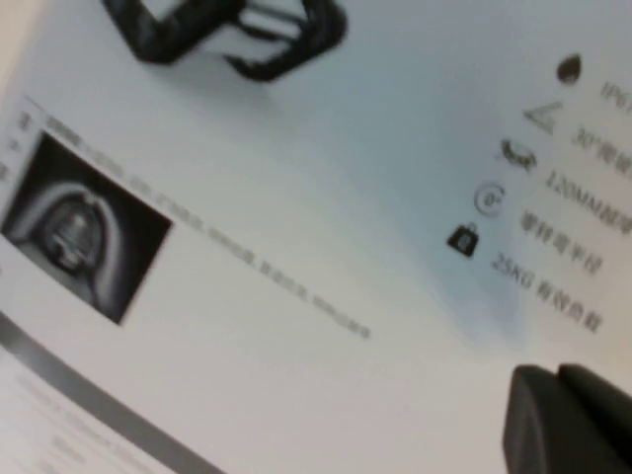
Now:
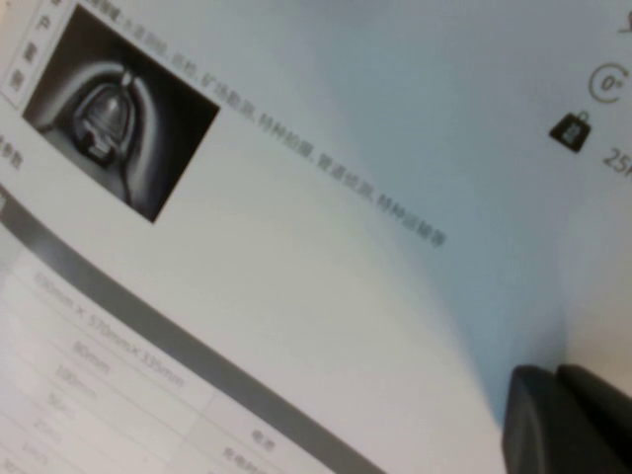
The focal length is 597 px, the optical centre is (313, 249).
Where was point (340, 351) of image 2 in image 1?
[284, 431]
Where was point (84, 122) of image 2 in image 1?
[54, 236]
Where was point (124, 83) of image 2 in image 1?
[88, 201]
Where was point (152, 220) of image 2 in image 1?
[118, 323]
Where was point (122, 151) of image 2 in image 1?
[90, 262]
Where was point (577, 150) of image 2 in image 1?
[469, 255]
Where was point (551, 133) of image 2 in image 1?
[448, 242]
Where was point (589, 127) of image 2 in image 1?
[477, 237]
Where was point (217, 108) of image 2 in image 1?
[170, 222]
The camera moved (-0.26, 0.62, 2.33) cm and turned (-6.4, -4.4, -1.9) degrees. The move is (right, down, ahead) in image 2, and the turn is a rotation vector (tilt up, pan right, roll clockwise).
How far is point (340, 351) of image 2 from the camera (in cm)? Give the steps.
Match in image 1: (284, 431)
Lens distortion: small
With the camera's turn undone = (284, 431) rotated by (6.4, 4.4, 1.9) degrees = (325, 360)
Shift in x = 325 - 340 = -15 px
Pixels from centre = 325 - 313 = 12 px
Depth = (focal length × move right - pixels from centre × move ahead) / shift = (597 × (-0.26) - 12 × 2.33) / (-15) = (-155.22 - 27.96) / (-15) = -183.18 / (-15) = 12.2 cm
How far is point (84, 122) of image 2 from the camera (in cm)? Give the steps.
Match in image 1: (54, 236)
Lens distortion: small
With the camera's turn undone = (54, 236) rotated by (6.4, 4.4, 1.9) degrees = (106, 163)
Shift in y = 163 - 122 = 41 px
Pixels from centre = 163 - 249 = -86 px
Depth = (focal length × move down - pixels from centre × move ahead) / shift = (597 × 0.62 - (-86) × 2.33) / 41 = (370.14 - (-200.38)) / 41 = 570.52 / 41 = 13.9 cm
